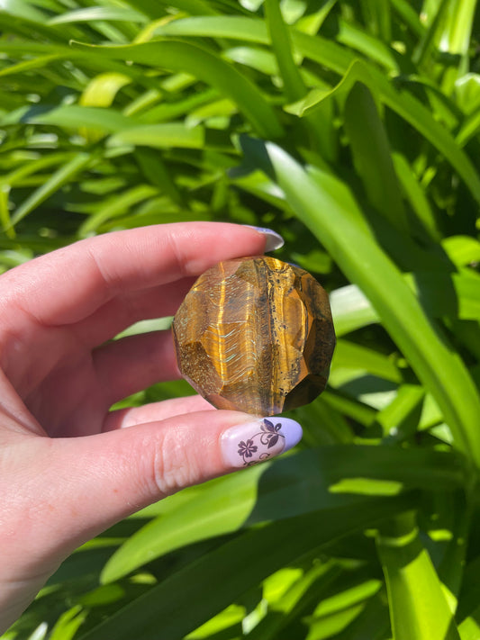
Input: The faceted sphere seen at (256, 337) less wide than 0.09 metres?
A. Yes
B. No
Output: A.
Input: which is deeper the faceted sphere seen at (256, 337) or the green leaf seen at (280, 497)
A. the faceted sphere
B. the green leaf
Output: B.
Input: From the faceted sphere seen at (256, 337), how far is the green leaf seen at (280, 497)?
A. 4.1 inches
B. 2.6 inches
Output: B.
